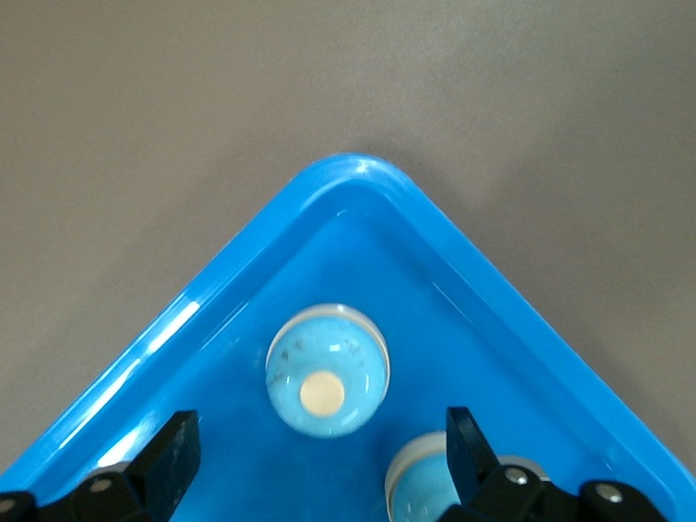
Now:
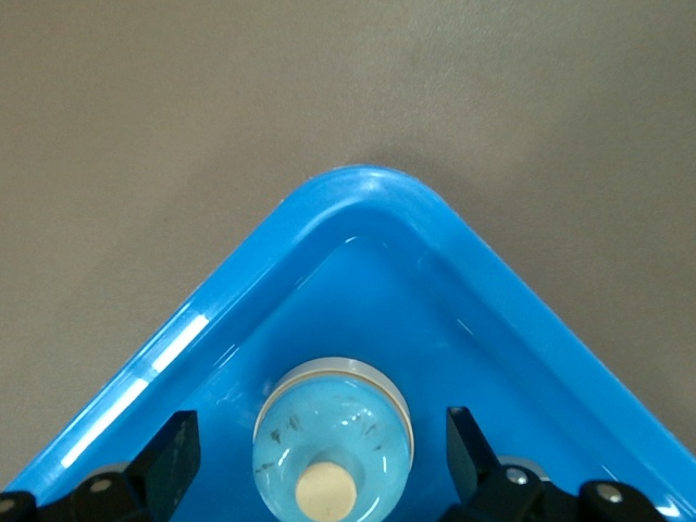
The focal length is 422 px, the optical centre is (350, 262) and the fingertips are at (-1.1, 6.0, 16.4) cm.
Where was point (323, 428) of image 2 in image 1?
[321, 349]
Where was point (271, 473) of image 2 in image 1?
[281, 384]
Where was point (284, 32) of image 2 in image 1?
[292, 49]
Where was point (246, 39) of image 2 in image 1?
[262, 53]
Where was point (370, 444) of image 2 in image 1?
[355, 361]
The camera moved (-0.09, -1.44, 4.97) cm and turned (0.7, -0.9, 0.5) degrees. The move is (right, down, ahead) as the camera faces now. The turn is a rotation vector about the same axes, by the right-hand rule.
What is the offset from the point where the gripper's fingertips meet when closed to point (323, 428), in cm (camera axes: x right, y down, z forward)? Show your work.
In image 1: (321, 349)
Lens distortion: small
Corrected for the turn = (321, 349) rotated by (-0.7, 0.9, -0.5) degrees = (328, 355)
Parallax in y = 355 - 428 = -73 px
Pixels from centre = 355 - 262 = 93 px
Depth = (focal length · move down - pixels from centre · move ahead) / parallax = (422 · (-1.44) - 93 · 4.97) / (-73) = (-607.68 - 462.21) / (-73) = -1069.89 / (-73) = 14.7 cm
Right of the camera = (x - centre x) · depth / focal length = (323 - 350) · 14.7 / 422 = -0.9 cm
Down from the camera = (y - centre y) · depth / focal length = (428 - 262) · 14.7 / 422 = 5.8 cm
Offset = (right, down, depth) - fingertips = (-0.9, 5.8, 14.7) - (-1.1, 6.0, 16.4) = (0.2, -0.2, -1.7) cm
Is that point where the fingertips would close? yes
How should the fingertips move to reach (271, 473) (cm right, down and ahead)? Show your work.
In image 1: (281, 384)
Lens distortion: small
Corrected for the turn = (281, 384) rotated by (-0.7, 0.9, -0.5) degrees = (289, 390)
Parallax in y = 390 - 473 = -83 px
Pixels from centre = 390 - 262 = 128 px
Depth = (focal length · move down - pixels from centre · move ahead) / parallax = (422 · (-1.44) - 128 · 4.97) / (-83) = (-607.68 - 636.16) / (-83) = -1243.84 / (-83) = 15.0 cm
Right of the camera = (x - centre x) · depth / focal length = (271 - 350) · 15.0 / 422 = -2.8 cm
Down from the camera = (y - centre y) · depth / focal length = (473 - 262) · 15.0 / 422 = 7.5 cm
Offset = (right, down, depth) - fingertips = (-2.8, 7.5, 15.0) - (-1.1, 6.0, 16.4) = (-1.7, 1.5, -1.4) cm
Is that point where the fingertips would close? maybe
